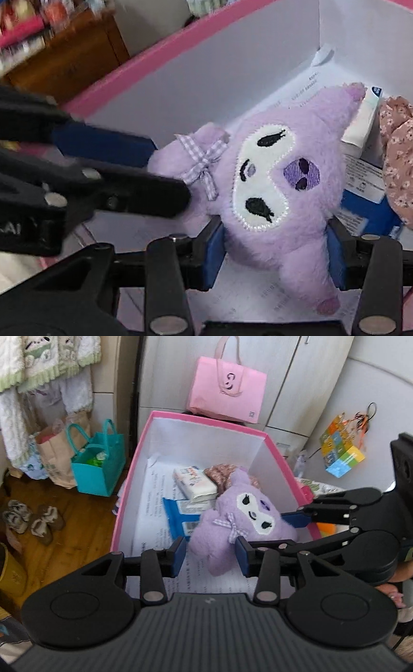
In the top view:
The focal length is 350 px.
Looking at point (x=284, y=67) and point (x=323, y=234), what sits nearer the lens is point (x=323, y=234).
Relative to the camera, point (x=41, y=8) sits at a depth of 95 centimetres.
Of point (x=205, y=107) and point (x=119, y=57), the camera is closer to point (x=205, y=107).
